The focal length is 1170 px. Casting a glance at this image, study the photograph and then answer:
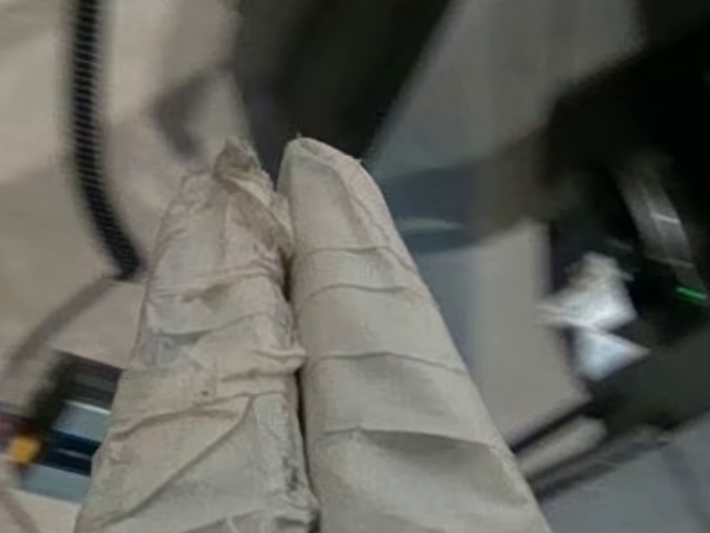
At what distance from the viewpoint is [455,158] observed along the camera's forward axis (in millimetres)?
553

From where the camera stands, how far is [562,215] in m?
0.64

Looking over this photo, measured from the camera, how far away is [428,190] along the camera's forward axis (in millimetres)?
566

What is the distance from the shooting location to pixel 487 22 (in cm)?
49.6

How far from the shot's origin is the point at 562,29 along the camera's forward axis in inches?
20.08

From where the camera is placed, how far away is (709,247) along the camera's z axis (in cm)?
67.2

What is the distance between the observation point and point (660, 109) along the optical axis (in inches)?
22.64

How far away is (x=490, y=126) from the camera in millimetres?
543
